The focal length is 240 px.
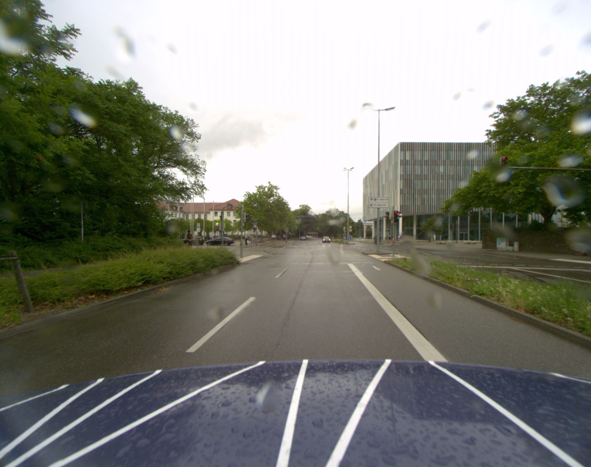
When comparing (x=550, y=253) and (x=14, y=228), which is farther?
(x=550, y=253)

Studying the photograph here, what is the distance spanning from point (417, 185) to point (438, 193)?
6.41 m

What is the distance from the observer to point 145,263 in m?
7.90

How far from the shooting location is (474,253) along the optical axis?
24425mm

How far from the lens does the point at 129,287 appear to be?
6654 millimetres

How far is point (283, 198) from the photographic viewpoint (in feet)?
161

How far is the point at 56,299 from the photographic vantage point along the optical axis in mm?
5193

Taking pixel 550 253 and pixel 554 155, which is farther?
pixel 550 253

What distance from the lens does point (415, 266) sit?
35.8ft

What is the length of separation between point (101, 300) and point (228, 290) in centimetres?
307

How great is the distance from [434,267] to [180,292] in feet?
30.5

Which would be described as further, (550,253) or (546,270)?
(550,253)

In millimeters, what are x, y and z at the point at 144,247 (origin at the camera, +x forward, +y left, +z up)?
(15905, 9437, -871)

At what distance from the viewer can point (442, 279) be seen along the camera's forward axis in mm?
7808

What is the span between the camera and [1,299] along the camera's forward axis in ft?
16.7

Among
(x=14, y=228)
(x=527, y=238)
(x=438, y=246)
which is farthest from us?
(x=438, y=246)

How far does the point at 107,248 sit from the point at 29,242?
286 cm

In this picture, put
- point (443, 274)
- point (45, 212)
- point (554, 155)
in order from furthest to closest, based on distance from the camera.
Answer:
point (554, 155) → point (45, 212) → point (443, 274)

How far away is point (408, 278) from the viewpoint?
9.08 meters

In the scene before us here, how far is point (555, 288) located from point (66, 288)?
10.8m

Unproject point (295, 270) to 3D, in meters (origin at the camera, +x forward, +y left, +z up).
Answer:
(11.74, -0.06, -1.78)

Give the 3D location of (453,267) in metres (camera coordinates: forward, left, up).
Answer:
(10.00, -6.67, -1.44)

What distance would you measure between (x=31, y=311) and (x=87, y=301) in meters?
0.93
